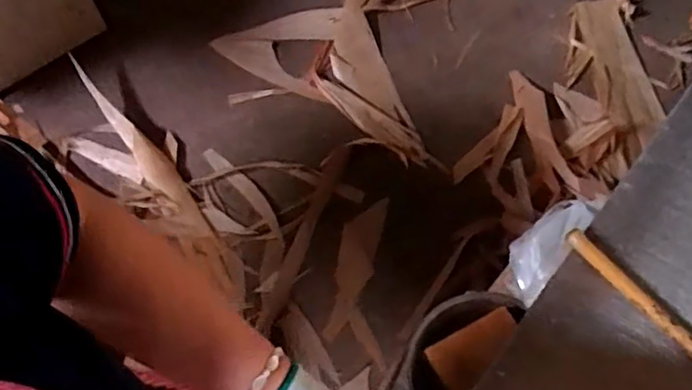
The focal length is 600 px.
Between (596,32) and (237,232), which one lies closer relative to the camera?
(237,232)

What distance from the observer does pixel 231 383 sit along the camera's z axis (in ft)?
1.271

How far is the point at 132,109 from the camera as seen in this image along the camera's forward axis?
183.4 cm

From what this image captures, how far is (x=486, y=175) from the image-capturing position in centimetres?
158.3

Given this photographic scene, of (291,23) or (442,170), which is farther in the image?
(291,23)

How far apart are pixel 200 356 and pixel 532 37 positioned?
5.569ft

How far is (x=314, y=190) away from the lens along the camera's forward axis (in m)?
1.605

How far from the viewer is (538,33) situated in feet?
6.021

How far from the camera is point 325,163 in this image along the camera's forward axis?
64.68 inches

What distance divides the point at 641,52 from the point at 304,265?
1187 mm

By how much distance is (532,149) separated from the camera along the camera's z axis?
5.342 ft

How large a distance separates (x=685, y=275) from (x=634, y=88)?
1.272 meters

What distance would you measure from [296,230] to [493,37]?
901 millimetres

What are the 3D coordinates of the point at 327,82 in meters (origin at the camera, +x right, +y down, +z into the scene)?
(-0.053, -0.328, 1.735)

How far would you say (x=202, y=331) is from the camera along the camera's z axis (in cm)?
38.7

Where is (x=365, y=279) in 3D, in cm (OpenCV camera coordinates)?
(4.7, 20.8, 147.5)

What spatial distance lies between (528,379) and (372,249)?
0.953 m

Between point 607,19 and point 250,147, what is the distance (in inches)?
45.48

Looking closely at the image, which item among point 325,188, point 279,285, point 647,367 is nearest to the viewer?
point 647,367

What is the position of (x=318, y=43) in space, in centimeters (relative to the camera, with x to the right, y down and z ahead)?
(-8.3, -46.0, 180.7)

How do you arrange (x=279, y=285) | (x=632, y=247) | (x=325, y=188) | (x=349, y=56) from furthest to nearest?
(x=349, y=56) > (x=325, y=188) > (x=279, y=285) > (x=632, y=247)

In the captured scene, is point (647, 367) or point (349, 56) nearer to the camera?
point (647, 367)

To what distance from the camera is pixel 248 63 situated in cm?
189.9
